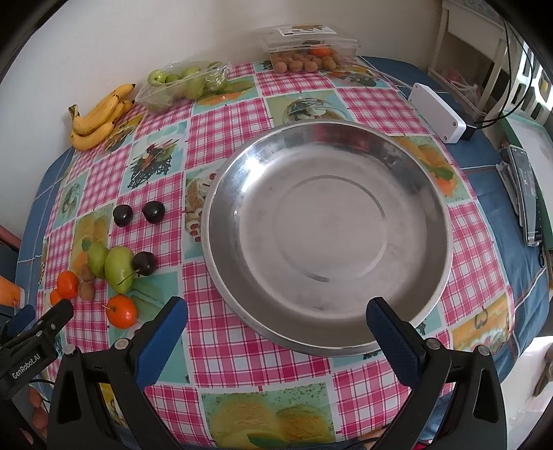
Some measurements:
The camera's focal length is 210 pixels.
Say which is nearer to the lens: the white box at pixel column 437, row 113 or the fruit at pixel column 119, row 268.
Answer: the fruit
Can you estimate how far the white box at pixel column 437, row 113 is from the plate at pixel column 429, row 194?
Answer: around 7.2 inches
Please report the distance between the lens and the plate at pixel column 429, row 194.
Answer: around 6.7 inches
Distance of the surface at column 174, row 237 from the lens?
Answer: around 8.3 inches
